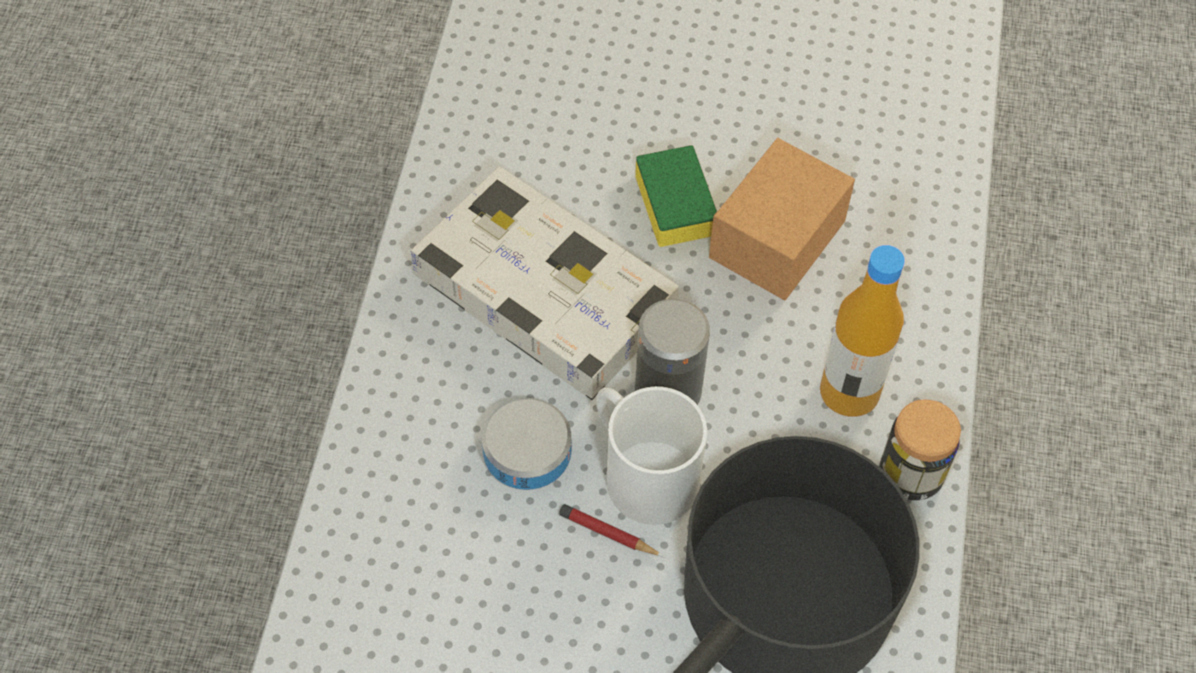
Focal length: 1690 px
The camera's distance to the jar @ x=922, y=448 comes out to 1.53 meters.
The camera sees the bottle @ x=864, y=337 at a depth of 1.53 meters.
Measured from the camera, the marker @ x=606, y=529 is 1.57 meters away.
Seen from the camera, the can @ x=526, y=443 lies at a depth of 1.59 meters.
